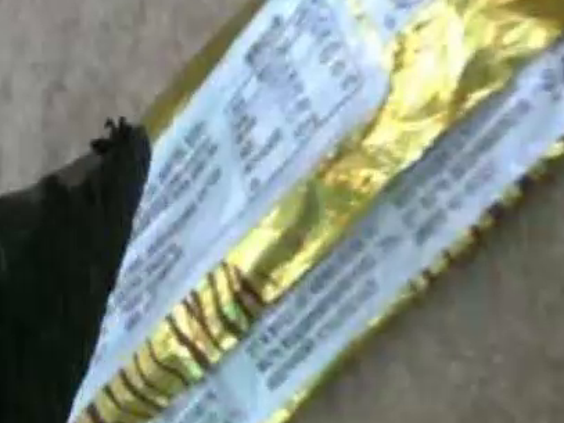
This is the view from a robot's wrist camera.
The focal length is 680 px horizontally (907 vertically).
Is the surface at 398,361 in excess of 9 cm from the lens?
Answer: Yes.
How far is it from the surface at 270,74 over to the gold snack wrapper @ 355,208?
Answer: Approximately 3.1 cm.
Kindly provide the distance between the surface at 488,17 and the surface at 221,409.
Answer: Approximately 9.4 cm.
